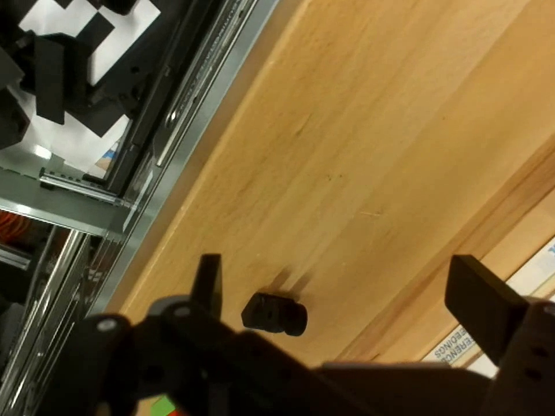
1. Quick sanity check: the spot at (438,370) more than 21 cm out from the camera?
no
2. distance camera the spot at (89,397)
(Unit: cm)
8.2 cm
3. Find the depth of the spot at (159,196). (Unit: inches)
12.6 in
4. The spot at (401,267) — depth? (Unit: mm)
362 mm
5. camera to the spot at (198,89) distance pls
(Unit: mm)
325 mm
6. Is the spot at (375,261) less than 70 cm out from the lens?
yes
